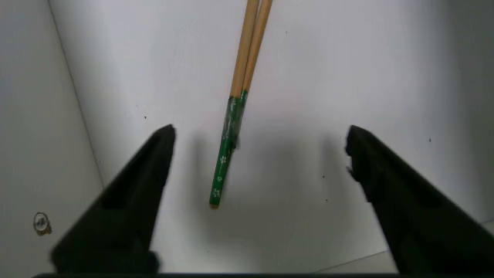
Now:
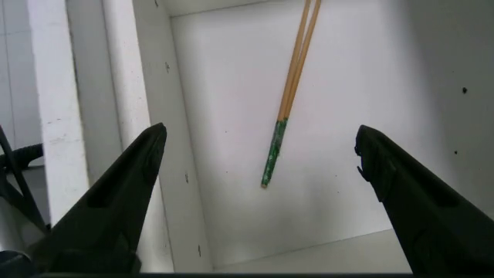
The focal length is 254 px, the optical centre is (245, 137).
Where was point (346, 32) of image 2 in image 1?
out of view
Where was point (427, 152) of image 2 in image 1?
[439, 139]
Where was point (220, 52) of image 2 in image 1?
out of view
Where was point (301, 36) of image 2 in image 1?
out of view
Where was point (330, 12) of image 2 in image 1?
out of view
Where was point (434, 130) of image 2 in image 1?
[453, 102]
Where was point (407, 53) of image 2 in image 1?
out of view
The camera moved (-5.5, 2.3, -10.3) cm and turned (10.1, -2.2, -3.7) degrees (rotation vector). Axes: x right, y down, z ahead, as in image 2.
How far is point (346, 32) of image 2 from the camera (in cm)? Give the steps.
Match in image 1: out of view, so can't triangulate
Estimated depth ≈ 28.4 cm
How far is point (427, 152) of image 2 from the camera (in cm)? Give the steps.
Match in image 1: (439, 139)
Lens distortion: small
Without the rotation = (439, 139) rotated by (-10.1, 2.2, 3.7) degrees = (457, 199)
Disparity in y = 199 - 152 = 47 px
Pixels from centre = 199 - 137 = 62 px
Depth = (focal length * move down - pixels from centre * move ahead) / disparity = (254 * 2.3 - 62 * (-10.3)) / 47 = (584.2 - (-638.6)) / 47 = 1222.8 / 47 = 26.0 cm
